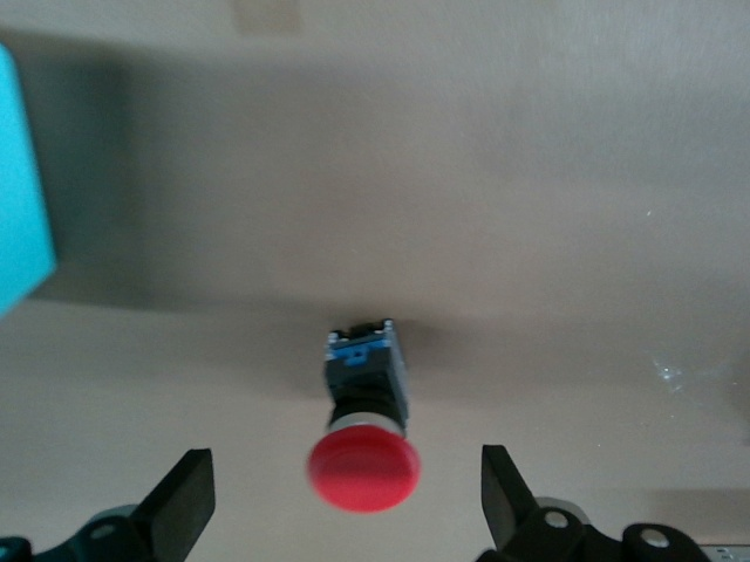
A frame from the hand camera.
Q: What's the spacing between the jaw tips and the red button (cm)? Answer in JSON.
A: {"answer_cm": 1.4}
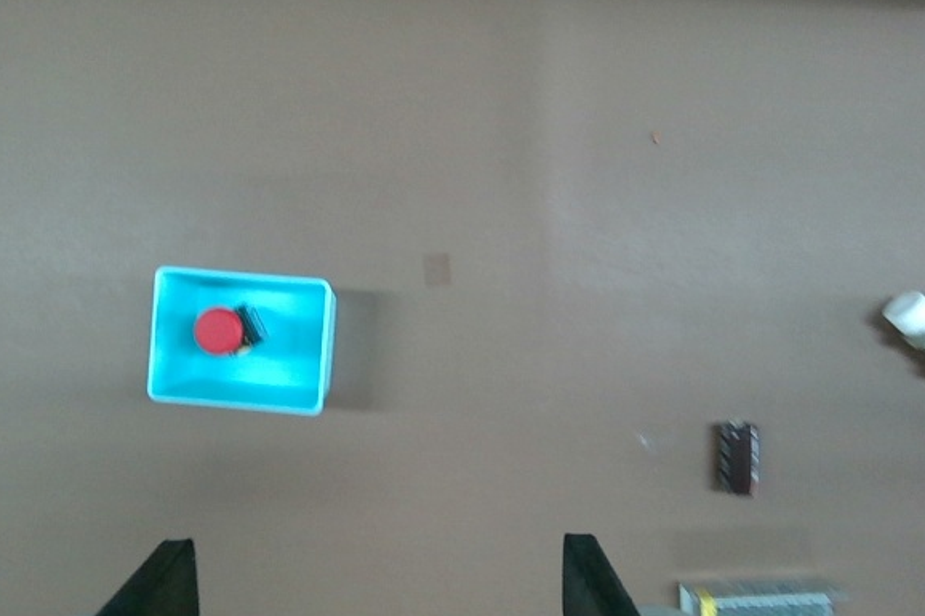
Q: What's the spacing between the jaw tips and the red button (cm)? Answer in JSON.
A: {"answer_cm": 36.5}
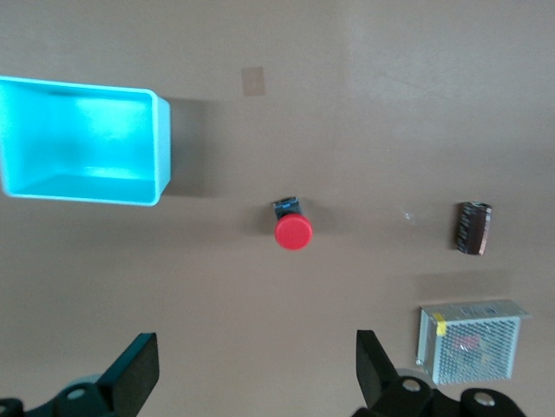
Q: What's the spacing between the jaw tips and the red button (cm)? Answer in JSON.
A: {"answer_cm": 18.2}
